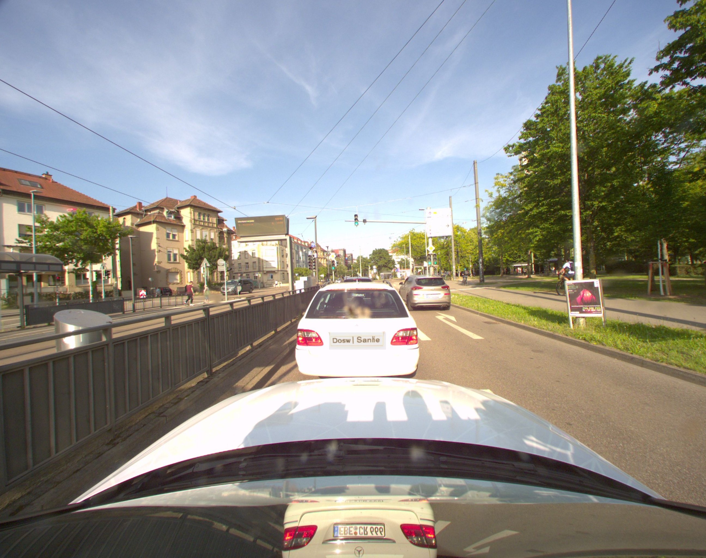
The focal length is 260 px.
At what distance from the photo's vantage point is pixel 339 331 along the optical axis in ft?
11.3

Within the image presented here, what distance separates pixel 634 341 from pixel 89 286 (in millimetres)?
50105

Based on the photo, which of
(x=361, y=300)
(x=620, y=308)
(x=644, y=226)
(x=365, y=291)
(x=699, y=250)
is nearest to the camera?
(x=365, y=291)

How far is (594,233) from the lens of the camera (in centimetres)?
1462

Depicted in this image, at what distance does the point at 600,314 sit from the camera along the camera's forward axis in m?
7.59

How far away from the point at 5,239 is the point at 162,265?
16422 millimetres

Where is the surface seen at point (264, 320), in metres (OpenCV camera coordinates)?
(-2.03, 0.94, 5.77)

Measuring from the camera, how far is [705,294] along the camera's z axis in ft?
35.3

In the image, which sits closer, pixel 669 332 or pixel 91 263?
pixel 669 332

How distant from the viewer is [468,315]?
33.1ft

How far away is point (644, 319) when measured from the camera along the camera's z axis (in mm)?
6732

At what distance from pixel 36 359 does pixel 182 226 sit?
49.4 metres

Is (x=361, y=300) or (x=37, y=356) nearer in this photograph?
(x=361, y=300)

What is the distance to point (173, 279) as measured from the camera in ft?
152

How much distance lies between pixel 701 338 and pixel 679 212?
9323 millimetres

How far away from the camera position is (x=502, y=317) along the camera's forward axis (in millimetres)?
8875

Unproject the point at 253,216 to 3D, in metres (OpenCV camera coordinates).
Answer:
(-3.33, -1.90, 8.42)

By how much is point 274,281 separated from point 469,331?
73905 mm

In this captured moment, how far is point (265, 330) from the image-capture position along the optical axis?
586cm

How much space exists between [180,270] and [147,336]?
53440 millimetres

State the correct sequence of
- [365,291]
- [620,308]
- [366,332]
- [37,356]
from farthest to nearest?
[620,308]
[37,356]
[365,291]
[366,332]

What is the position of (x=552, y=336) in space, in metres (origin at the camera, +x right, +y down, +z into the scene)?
(4.70, 1.40, 6.38)

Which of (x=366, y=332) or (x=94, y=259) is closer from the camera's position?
(x=366, y=332)
